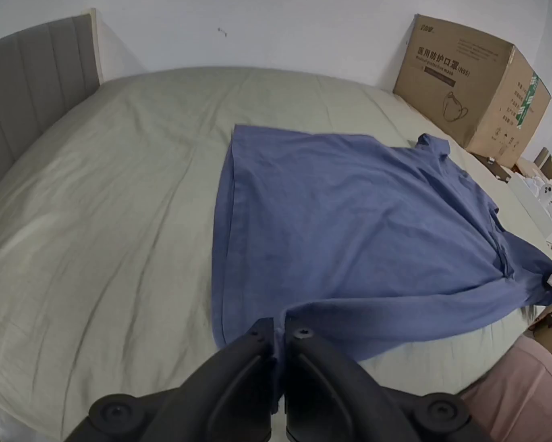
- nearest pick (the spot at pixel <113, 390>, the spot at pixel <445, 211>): the spot at pixel <113, 390>
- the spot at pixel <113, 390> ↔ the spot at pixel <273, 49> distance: 118.5 centimetres
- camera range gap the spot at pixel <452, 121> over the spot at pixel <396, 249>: 44.1 centimetres
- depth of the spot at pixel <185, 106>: 50.4 centimetres
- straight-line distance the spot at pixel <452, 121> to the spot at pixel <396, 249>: 85.6 centimetres
